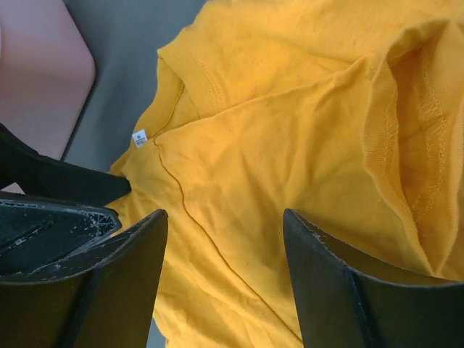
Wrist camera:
Viewing the camera frame correctly, on which side of the gripper is the white label at 139,137, right or left?
a. right
b. left
Answer: b
The white label at 139,137 gets reached by a sideways scan starting at the image centre if the scan goes which way, right or left?
a. right
b. left
Answer: b
For someone being photographed and looking back at this camera, is the orange cloth at 316,108 on their left or right?
a. right
b. left
Answer: b
To look directly at the orange cloth at 316,108, should a person facing the camera head-on turn right or left?
a. left
b. right
Answer: a
